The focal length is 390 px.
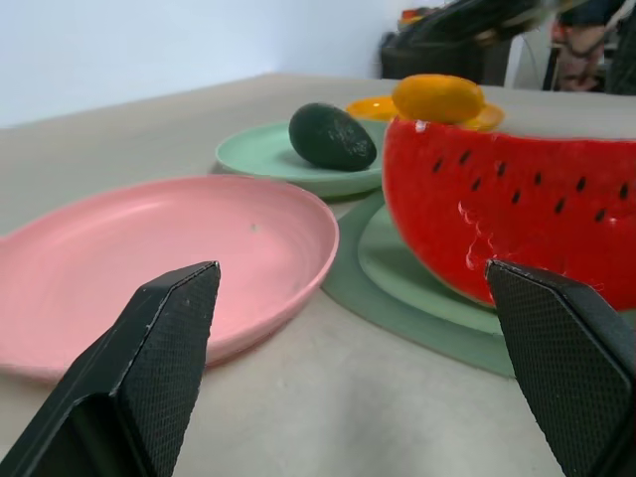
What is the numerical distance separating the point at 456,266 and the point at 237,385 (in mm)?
115

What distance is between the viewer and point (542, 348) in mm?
77

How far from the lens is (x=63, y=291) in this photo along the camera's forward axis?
0.214m

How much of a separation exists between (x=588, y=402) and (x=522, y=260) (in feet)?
0.399

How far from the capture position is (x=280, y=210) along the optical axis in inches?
10.75

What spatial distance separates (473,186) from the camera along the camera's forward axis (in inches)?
7.26

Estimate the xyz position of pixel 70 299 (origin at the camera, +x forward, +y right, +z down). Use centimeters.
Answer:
(20.8, -13.4, 3.2)

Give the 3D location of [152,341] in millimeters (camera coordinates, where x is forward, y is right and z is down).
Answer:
(65, -28, 17)

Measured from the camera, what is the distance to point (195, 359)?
8.5 cm

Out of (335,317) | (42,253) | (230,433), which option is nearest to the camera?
(230,433)

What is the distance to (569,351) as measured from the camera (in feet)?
0.224

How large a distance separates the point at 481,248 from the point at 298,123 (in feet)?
0.726

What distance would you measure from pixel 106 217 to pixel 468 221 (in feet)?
0.798

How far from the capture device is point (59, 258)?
0.239 m

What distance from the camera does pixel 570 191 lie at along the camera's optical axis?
0.533 feet

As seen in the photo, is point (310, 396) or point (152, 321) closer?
point (152, 321)

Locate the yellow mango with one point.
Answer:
(438, 98)

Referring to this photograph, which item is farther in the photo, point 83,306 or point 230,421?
point 83,306
